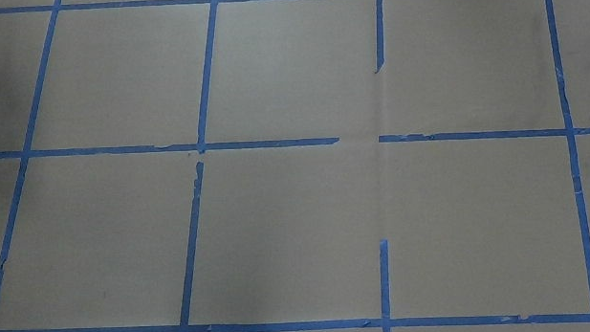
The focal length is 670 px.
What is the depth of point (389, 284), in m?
0.802
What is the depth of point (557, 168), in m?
0.857
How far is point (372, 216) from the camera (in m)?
0.842
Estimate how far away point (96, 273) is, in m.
0.830
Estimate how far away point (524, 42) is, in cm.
93.5
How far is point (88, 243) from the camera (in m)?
0.842
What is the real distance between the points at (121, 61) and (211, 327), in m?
0.410
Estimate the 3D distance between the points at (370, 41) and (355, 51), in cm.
2.6
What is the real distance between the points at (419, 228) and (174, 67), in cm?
41.7
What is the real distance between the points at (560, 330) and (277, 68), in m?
0.505
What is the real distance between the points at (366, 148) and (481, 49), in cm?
22.0
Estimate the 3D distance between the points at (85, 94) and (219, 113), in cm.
19.9
